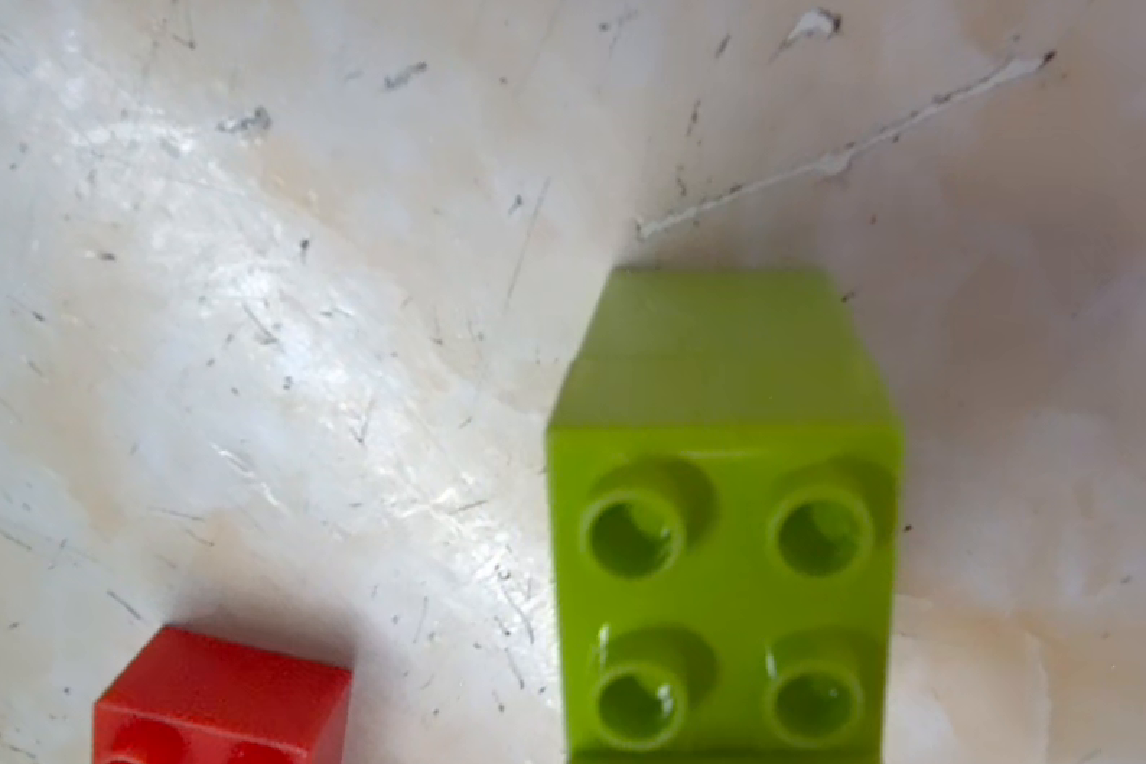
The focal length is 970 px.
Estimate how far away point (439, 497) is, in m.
0.15
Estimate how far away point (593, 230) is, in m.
0.13
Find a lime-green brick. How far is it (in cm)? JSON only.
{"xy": [723, 436], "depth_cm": 8.5}
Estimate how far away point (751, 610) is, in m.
0.09
